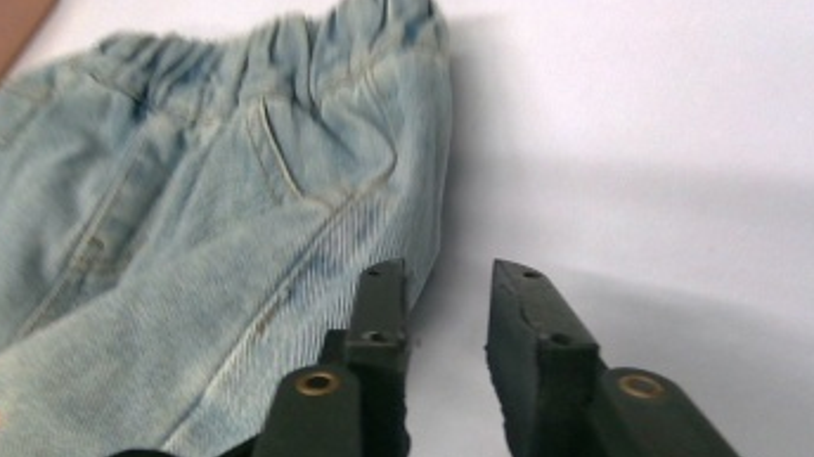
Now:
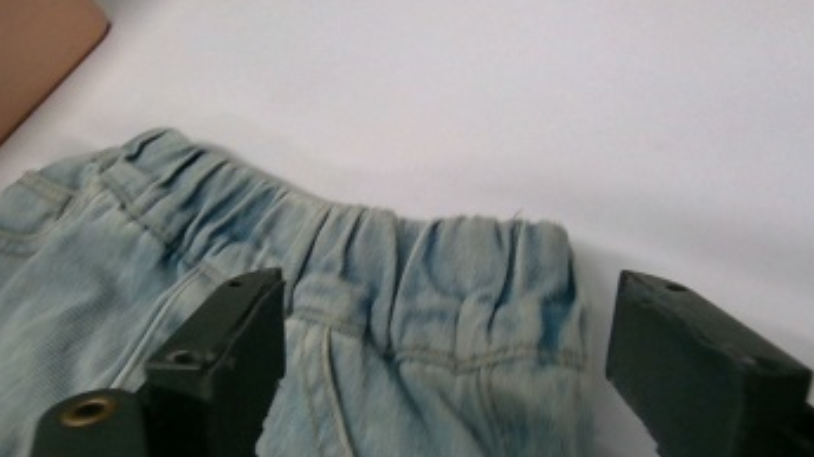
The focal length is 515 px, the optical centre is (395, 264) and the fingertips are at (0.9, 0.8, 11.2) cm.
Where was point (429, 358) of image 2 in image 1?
[335, 87]
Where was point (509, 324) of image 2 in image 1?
[384, 40]
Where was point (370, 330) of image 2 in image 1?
[295, 95]
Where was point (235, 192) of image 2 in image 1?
[186, 54]
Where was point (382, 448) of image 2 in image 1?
[317, 175]
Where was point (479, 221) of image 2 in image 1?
out of view
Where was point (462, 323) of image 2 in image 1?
[353, 53]
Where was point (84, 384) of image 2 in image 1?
[86, 204]
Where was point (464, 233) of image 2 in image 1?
[352, 4]
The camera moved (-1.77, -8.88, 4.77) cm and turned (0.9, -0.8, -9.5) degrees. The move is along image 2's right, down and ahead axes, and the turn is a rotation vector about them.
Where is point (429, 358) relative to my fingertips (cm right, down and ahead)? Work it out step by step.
Match in image 1: (335, 87)
Lens distortion: small
Corrected for the turn = (335, 87) rotated by (-0.9, 0.8, 9.5) degrees = (372, 89)
Shift in y = 89 - 358 = -269 px
Pixels from centre = 89 - 264 = -175 px
Depth = (focal length · move down - pixels from centre · move ahead) / shift = (515 · (-8.88) - (-175) · 4.77) / (-269) = (-4573.2 - (-834.75)) / (-269) = -3738.45 / (-269) = 13.9 cm
Right of the camera = (x - centre x) · depth / focal length = (429 - 395) · 13.9 / 515 = 0.9 cm
Down from the camera = (y - centre y) · depth / focal length = (358 - 264) · 13.9 / 515 = 2.5 cm
From the fingertips = (right, down, depth) - fingertips = (0.9, 2.5, 13.9) - (0.9, 0.8, 11.2) = (0.0, 1.7, 2.7) cm
If I closed now, would that point be between the fingertips? no
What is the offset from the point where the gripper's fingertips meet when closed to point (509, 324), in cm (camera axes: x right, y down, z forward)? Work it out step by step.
Match in image 1: (384, 40)
Lens distortion: small
Corrected for the turn = (384, 40) rotated by (-0.9, 0.8, 9.5) degrees = (427, 51)
Shift in y = 51 - 324 = -273 px
Pixels from centre = 51 - 264 = -213 px
Depth = (focal length · move down - pixels from centre · move ahead) / shift = (515 · (-8.88) - (-213) · 4.77) / (-273) = (-4573.2 - (-1016.01)) / (-273) = -3557.19 / (-273) = 13.0 cm
Right of the camera = (x - centre x) · depth / focal length = (509 - 395) · 13.0 / 515 = 2.9 cm
Down from the camera = (y - centre y) · depth / focal length = (324 - 264) · 13.0 / 515 = 1.5 cm
From the fingertips = (right, down, depth) - fingertips = (2.9, 1.5, 13.0) - (0.9, 0.8, 11.2) = (2.0, 0.7, 1.8) cm
If I closed now, would that point be between the fingertips? maybe
